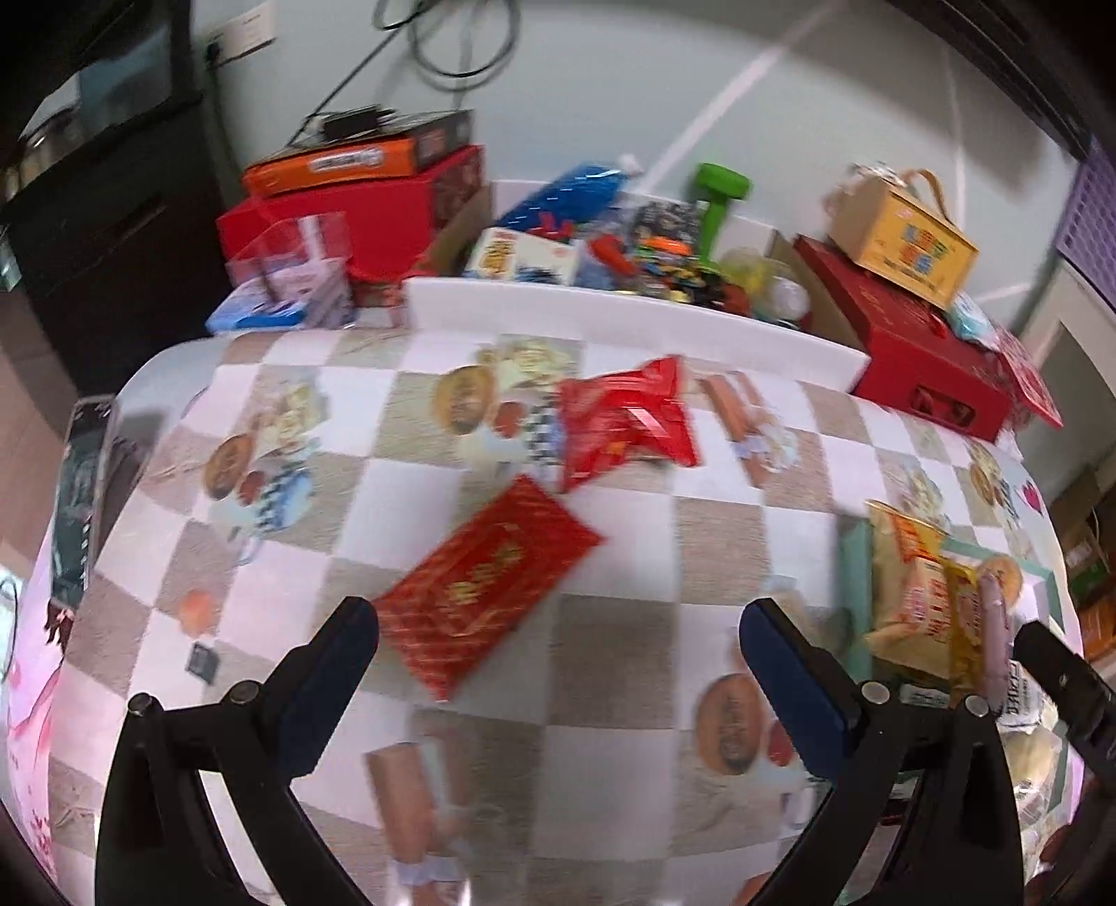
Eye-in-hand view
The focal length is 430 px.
- the puffy red snack bag @ (471, 592) physical width (centimetres): 5.4
- the puffy red snack bag @ (471, 592) depth from viewpoint (centimetres): 19.6
